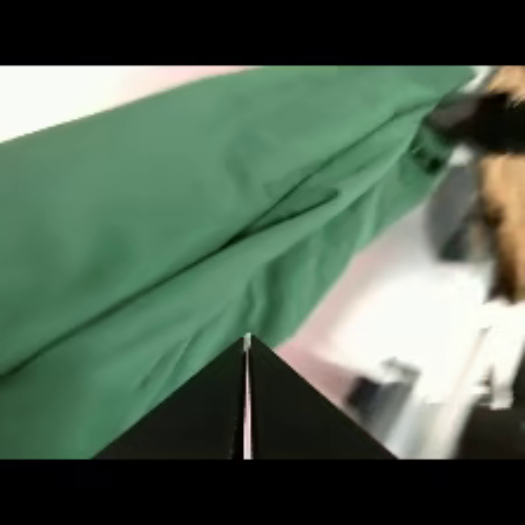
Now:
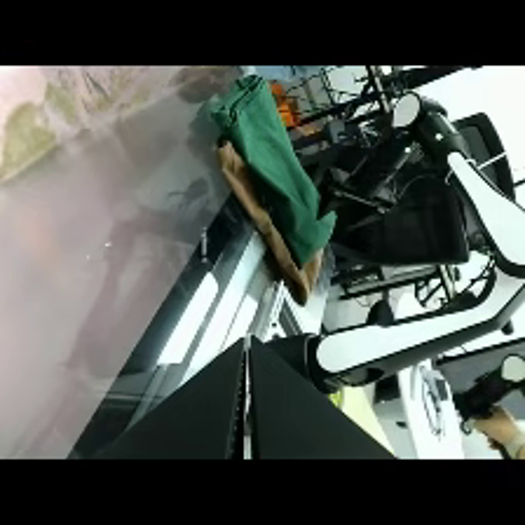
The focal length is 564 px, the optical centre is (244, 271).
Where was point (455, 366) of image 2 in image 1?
out of view
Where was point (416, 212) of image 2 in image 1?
out of view
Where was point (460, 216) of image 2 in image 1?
out of view
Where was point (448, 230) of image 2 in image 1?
out of view
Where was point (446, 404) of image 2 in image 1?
out of view
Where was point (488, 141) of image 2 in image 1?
out of view
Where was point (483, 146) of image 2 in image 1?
out of view
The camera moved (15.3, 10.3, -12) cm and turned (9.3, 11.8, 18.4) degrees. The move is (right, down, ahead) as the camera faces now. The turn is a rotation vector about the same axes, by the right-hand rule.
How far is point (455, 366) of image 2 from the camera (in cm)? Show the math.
Same point in image 1: out of view, so can't triangulate
Depth ≈ 157.0 cm
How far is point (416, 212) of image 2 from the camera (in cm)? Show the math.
Same point in image 1: out of view, so can't triangulate
Depth ≈ 169.1 cm
